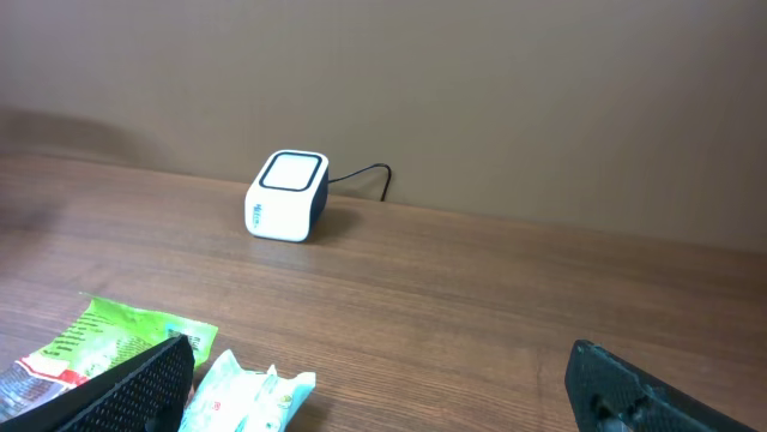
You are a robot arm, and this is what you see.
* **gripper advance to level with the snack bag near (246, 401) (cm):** 10.9
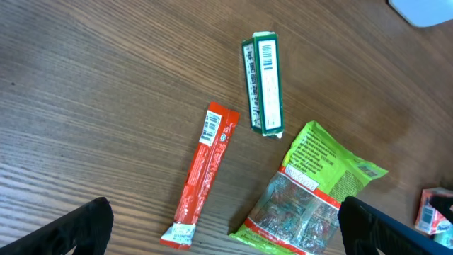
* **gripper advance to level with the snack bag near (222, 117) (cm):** 14.8
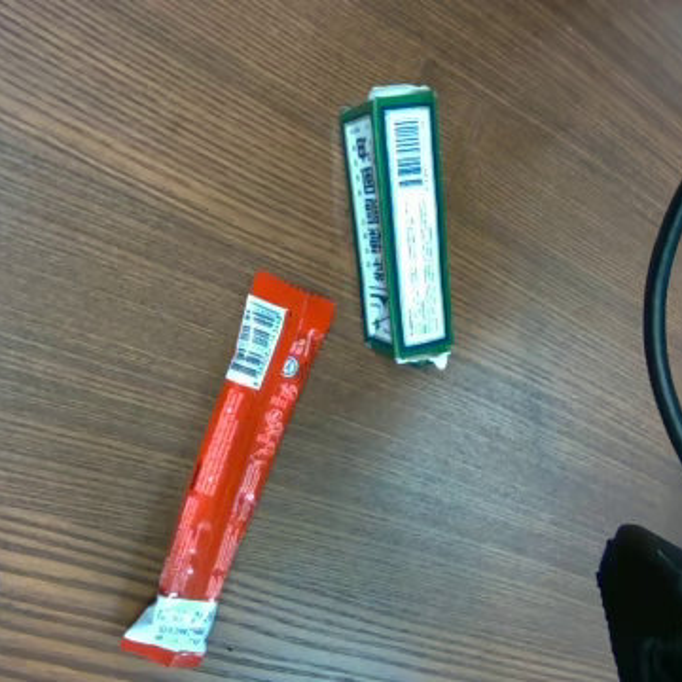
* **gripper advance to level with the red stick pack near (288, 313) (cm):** 14.8
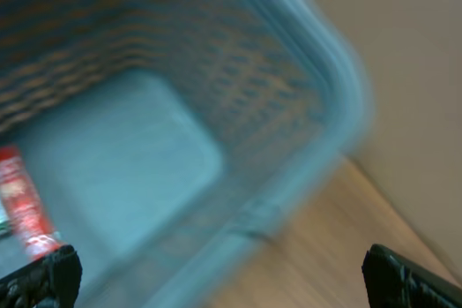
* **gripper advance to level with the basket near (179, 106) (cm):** 36.5
